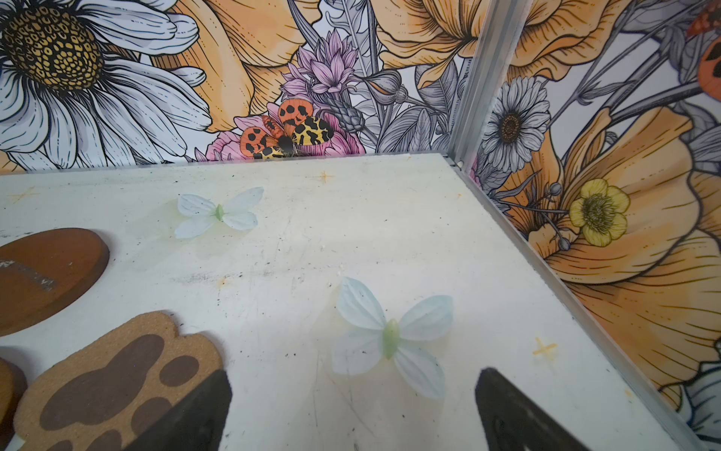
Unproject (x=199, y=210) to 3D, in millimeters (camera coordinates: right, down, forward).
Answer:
(-187, -32, 308)

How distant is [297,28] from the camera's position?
1.086 ft

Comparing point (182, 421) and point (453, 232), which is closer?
point (182, 421)

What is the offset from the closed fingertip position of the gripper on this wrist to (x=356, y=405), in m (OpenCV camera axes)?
(0.004, 0.056, 0.079)

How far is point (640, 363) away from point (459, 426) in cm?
21.7

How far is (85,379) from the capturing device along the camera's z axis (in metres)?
0.172

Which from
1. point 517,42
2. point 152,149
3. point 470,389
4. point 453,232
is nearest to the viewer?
point 470,389

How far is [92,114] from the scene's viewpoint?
0.355 m

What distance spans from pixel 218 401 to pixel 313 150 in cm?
41.2

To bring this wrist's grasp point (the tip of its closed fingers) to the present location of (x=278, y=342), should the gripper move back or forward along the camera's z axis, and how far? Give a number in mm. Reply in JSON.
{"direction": "forward", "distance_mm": 105}

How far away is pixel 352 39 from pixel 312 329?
1.175ft

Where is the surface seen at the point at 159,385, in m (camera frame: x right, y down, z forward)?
(-0.132, 0.094, 0.173)

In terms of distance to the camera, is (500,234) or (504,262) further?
(500,234)

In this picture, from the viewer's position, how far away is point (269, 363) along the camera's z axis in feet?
0.620

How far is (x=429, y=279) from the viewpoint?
24.9cm

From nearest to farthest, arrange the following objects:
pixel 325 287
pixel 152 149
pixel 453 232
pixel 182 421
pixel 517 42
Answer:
pixel 182 421 → pixel 325 287 → pixel 453 232 → pixel 517 42 → pixel 152 149

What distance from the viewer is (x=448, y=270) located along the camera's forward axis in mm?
258

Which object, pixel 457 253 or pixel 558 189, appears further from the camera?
pixel 558 189

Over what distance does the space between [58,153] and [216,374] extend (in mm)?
518

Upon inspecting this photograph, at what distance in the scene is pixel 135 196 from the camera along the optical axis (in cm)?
32.3

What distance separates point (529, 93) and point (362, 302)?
1.134ft

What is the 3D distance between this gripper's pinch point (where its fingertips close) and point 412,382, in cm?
11.1

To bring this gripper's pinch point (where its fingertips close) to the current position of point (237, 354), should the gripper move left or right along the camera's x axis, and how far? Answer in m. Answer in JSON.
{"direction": "left", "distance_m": 0.087}

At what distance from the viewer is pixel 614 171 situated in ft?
0.827

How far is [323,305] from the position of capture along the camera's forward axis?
0.223 m

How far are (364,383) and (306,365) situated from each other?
4.5cm

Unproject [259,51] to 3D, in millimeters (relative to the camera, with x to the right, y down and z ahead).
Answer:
(-126, -235, 339)
